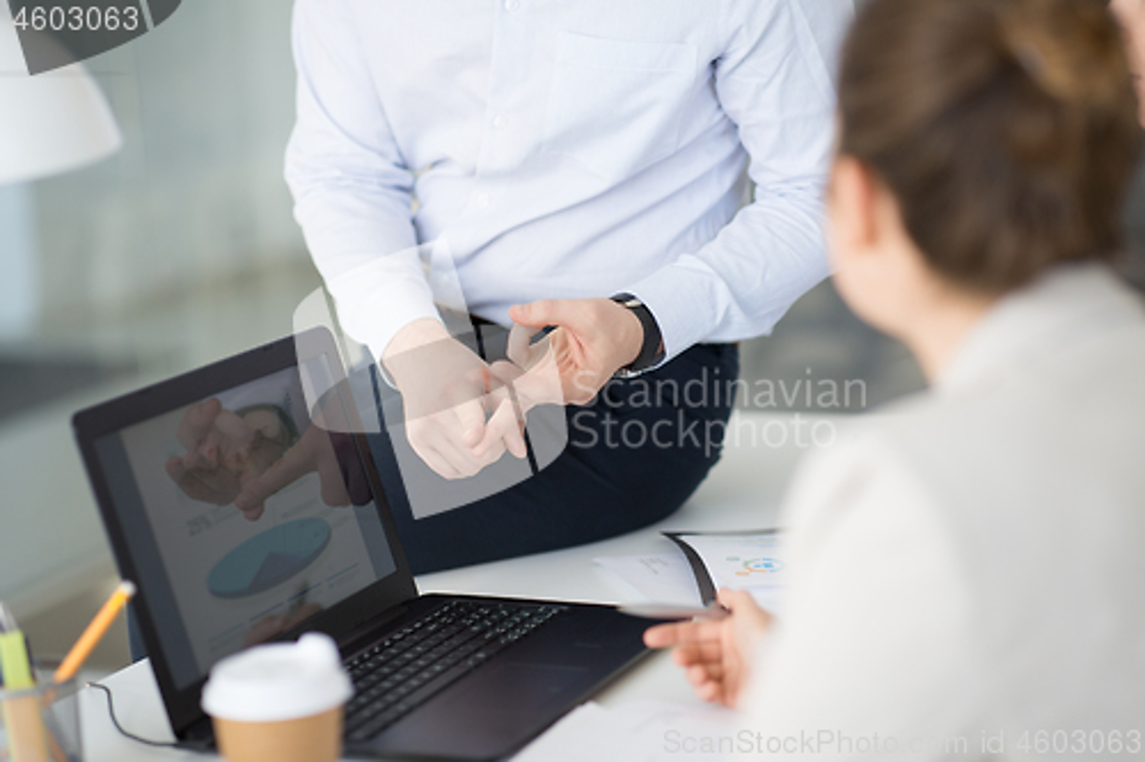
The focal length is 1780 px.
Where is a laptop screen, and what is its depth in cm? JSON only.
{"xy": [246, 513], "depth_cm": 132.2}
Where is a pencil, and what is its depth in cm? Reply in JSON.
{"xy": [95, 632], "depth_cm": 112.8}
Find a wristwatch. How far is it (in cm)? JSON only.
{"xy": [649, 337], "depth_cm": 166.7}
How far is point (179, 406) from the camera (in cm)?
129.4
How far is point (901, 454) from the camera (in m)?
0.980
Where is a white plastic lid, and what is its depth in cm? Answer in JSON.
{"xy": [278, 683], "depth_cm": 107.4}
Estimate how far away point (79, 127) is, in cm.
139.7
